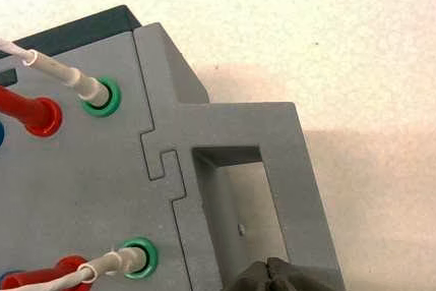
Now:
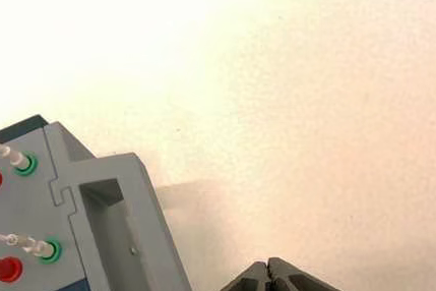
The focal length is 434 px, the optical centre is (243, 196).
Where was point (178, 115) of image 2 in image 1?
[318, 20]
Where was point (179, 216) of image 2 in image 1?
hidden
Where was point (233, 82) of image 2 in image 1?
out of view
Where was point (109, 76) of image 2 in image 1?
out of view
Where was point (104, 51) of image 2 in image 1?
out of view
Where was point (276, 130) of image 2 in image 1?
out of view
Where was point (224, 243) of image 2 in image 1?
[368, 231]
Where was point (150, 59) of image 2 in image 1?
out of view
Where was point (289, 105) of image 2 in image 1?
out of view
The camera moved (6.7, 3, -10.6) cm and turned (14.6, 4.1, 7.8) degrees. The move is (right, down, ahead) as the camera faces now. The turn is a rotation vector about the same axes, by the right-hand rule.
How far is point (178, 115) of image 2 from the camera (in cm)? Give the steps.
Match in image 1: (318, 20)
Lens distortion: small
Corrected for the turn = (318, 20) rotated by (-14.6, -4.1, -7.8) degrees = (267, 134)
Disparity in x = 267 - 178 = 89 px
Pixels from centre = 267 - 243 = 24 px
Depth = (focal length * move right - pixels from centre * move ahead) / disparity = (434 * 6.7 - 24 * (-10.6)) / 89 = (2907.8 - (-254.4)) / 89 = 3162.2 / 89 = 35.5 cm
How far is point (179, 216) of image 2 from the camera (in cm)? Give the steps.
Match in image 1: hidden, so can't triangulate
Estimated depth ~ 32.7 cm
